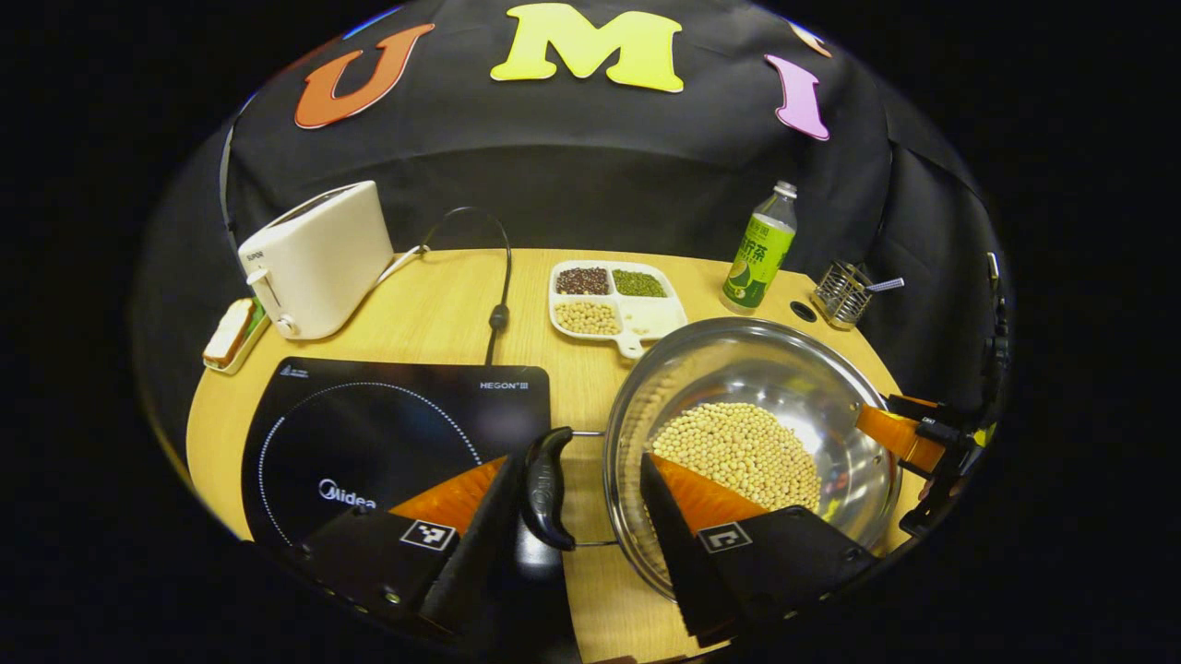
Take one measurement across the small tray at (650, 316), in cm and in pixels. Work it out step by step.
Real size ≈ 15.3 cm
Edges: (548, 306), (684, 312)
Size in the image = sqrt((684 - 548)^2 + (312 - 306)^2) = 136 px
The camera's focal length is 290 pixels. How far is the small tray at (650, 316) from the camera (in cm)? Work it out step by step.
Distance from the camera = focal length * real size / size in the image = 290 * 15.3 / 136 = 32.6 cm
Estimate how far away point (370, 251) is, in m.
0.30
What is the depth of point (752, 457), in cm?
18.7
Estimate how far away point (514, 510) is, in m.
0.11
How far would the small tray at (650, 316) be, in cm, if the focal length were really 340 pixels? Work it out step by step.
Distance from the camera = focal length * real size / size in the image = 340 * 15.3 / 136 = 38.2 cm
